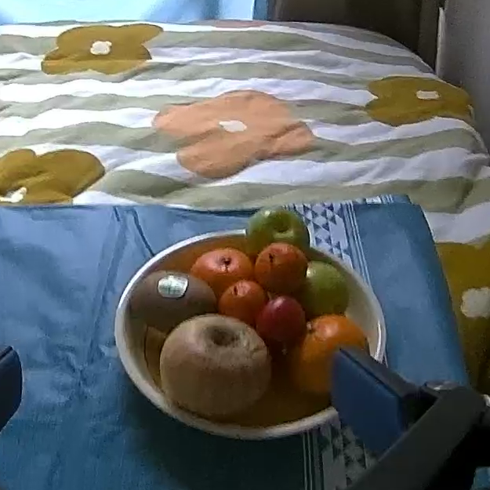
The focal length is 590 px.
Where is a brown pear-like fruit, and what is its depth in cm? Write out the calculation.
Pixel: (215, 354)
Opposite edges: (160, 349), (269, 386)
Span in the image = sqrt((269 - 160)^2 + (386 - 349)^2) = 115 px
True span ≈ 7.4 cm
Depth = focal length * true span / span in the image = 590 * 7.4 / 115 = 38.0 cm
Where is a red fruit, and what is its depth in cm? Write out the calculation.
Pixel: (282, 318)
Opposite edges: (265, 305), (299, 340)
Span in the image = sqrt((299 - 265)^2 + (340 - 305)^2) = 49 px
True span ≈ 3.3 cm
Depth = focal length * true span / span in the image = 590 * 3.3 / 49 = 39.7 cm
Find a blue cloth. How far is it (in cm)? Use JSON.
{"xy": [39, 283], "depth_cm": 50.9}
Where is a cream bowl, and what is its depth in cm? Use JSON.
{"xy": [370, 301], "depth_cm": 42.9}
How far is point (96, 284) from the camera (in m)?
0.506
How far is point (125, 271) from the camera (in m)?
0.516
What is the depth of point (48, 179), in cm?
95.6
